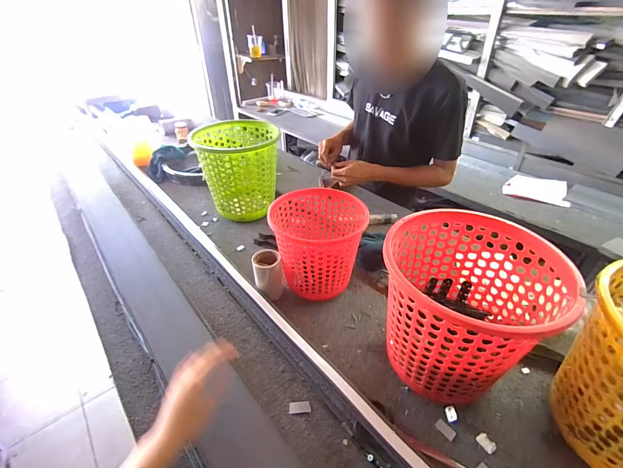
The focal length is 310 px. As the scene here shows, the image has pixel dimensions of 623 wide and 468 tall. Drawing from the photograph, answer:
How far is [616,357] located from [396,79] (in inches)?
33.94

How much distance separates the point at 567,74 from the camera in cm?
134.7

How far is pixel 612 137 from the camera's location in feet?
4.467

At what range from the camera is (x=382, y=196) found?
1.131 meters

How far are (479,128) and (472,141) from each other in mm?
73

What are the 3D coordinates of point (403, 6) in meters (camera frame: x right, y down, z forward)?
(0.243, -0.600, 0.821)

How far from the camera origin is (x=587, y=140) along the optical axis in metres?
1.421

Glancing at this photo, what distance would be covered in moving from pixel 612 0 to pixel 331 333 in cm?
173.4

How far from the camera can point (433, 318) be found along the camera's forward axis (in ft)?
1.289

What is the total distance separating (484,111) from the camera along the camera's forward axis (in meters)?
1.719

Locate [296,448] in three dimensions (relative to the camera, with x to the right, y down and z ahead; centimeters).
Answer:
(-2.4, 32.7, 47.4)

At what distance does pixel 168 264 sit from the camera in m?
0.824

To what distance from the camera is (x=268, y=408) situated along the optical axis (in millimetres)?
518

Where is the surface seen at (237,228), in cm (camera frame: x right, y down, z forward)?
(-23.4, -1.9, 97.9)

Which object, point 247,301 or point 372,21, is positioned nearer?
point 247,301

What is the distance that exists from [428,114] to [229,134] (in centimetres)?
63.2

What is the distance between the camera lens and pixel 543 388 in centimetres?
54.2

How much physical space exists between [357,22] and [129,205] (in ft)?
3.166

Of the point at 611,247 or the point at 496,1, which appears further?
the point at 496,1

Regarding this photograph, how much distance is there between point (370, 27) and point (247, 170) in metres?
0.570

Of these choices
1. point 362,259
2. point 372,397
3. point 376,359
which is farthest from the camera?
point 362,259

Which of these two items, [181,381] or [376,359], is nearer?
[181,381]

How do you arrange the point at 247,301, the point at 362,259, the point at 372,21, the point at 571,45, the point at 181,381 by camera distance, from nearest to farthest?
1. the point at 181,381
2. the point at 247,301
3. the point at 362,259
4. the point at 372,21
5. the point at 571,45
